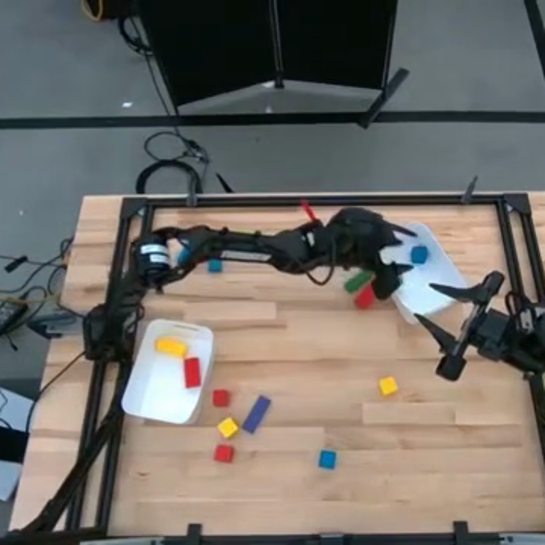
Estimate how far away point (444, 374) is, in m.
0.72
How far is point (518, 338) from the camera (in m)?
0.73
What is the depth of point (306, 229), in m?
0.89
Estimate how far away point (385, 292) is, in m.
0.92
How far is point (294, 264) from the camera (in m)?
0.85
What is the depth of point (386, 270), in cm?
90.7
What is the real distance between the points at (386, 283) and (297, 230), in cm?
19.2
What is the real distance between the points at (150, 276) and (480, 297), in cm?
50.9
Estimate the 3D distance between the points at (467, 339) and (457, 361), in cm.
3.9
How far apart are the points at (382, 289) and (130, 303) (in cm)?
45.1
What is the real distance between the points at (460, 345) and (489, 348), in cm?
7.4
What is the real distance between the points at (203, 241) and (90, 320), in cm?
34.4
